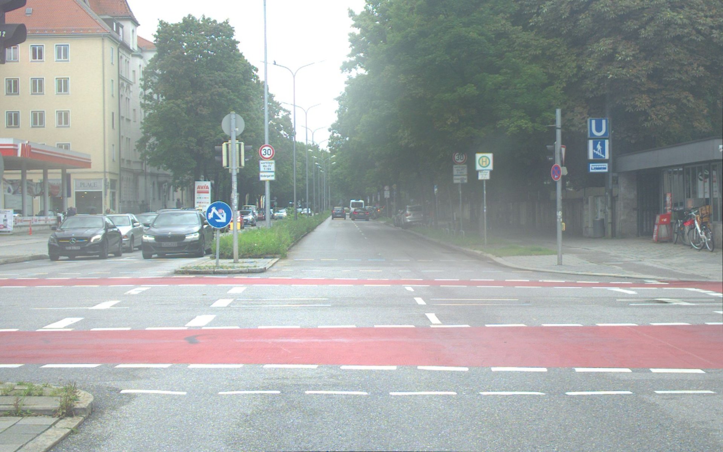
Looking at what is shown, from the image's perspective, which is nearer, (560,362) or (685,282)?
(560,362)

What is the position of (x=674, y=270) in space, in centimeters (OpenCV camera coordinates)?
(718, 111, 2940)

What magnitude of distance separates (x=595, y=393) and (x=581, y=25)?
39249 millimetres

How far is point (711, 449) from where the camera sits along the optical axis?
820 centimetres

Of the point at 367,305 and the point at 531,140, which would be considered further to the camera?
the point at 531,140

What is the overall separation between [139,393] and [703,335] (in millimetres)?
7430

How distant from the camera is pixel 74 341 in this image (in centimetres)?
1453

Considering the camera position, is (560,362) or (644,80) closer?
(560,362)

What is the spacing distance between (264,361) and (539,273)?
17158mm

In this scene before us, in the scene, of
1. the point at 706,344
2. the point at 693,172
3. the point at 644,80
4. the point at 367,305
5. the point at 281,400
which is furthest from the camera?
the point at 644,80

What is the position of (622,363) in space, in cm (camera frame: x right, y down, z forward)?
(255, 136, 1247)

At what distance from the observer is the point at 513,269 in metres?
30.7

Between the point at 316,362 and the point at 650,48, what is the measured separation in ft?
116

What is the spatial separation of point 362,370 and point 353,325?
448 cm

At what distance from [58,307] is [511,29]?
109 feet

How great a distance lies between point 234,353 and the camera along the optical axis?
13.3 metres

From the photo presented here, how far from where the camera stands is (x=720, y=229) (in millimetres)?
35370

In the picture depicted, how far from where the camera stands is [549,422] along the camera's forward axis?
30.0 ft

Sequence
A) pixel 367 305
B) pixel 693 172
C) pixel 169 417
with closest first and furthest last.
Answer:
pixel 169 417
pixel 367 305
pixel 693 172

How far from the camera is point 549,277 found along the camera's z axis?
27.2 meters

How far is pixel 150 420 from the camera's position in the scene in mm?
9106

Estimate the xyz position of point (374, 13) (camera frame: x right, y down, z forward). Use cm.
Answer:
(89, -1168, 7302)

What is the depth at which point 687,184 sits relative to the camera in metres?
42.0
